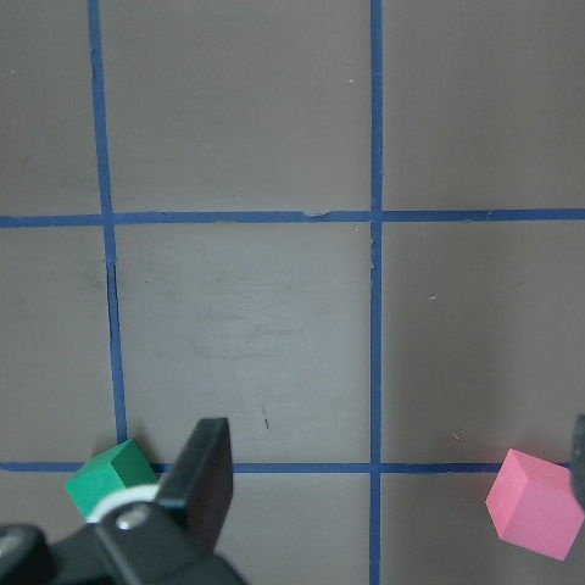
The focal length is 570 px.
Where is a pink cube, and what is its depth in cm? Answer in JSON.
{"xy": [535, 511], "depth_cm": 47.2}
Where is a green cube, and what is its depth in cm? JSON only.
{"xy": [121, 468], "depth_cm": 49.4}
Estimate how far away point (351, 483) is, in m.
0.54
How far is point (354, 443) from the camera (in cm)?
53.5
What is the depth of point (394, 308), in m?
0.52
